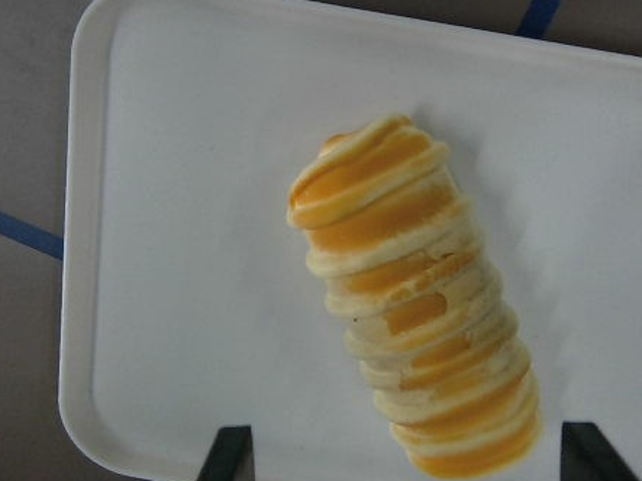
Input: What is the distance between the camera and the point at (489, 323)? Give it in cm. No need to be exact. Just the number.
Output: 25
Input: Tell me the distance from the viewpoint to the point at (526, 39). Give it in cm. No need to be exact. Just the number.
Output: 24
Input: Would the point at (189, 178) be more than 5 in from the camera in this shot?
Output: Yes.
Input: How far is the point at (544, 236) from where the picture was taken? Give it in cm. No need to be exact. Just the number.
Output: 27
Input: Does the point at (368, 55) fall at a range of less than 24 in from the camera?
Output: Yes.
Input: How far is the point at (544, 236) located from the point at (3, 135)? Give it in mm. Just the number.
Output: 225
